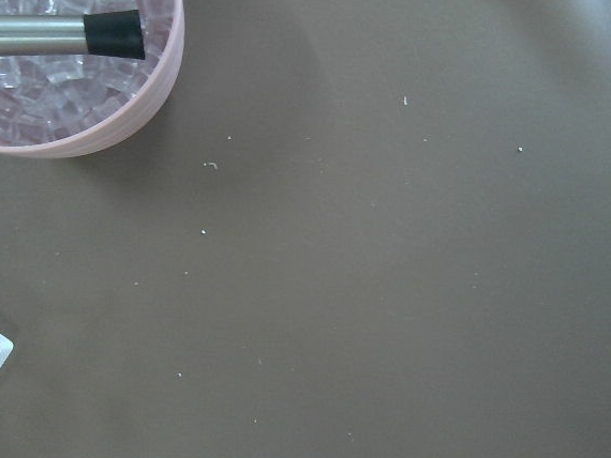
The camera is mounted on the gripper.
Distance of the pink ice bowl at (x=77, y=76) from the lens? Reply in plain English.
Measured from the camera, the pink ice bowl at (x=77, y=76) is 36.1 centimetres away.

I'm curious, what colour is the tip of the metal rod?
The tip of the metal rod is black.

how far apart the pink ice bowl at (x=77, y=76) and the surface at (x=219, y=215)
Reply in plain English.
distance from the pink ice bowl at (x=77, y=76) to the surface at (x=219, y=215) is roughly 14.0 centimetres

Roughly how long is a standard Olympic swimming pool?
50 metres

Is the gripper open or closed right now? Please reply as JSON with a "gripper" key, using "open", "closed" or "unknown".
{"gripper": "unknown"}

How far is the surface at (x=219, y=215) from me, looking through this camera? Reply in plain English.
In camera coordinates, the surface at (x=219, y=215) has a depth of 39.5 centimetres.

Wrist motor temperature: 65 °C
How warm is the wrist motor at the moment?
65 °C

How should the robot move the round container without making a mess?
Keep it level and move slowly.

I want to know how far the surface at (x=397, y=315) is from the camera. Reply in plain English.
The distance from the camera to the surface at (x=397, y=315) is 37.9 centimetres.

